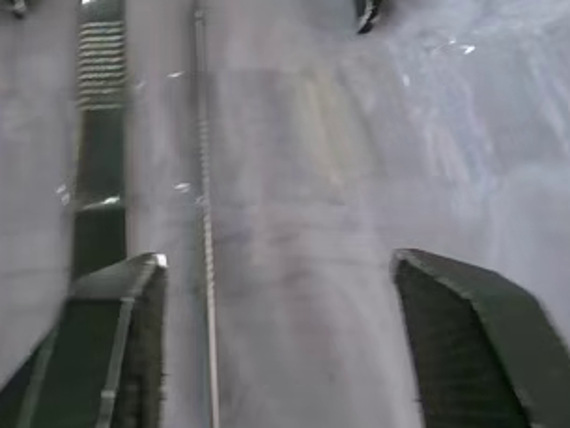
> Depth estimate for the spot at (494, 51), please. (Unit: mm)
About 168 mm.
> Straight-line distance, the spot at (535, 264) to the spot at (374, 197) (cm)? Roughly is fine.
About 3 cm.
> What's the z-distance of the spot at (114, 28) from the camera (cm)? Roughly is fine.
About 16 cm.
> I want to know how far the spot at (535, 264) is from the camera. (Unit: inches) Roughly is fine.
About 6 in.
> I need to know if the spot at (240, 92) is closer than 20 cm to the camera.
Yep.
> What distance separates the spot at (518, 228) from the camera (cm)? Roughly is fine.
About 15 cm.
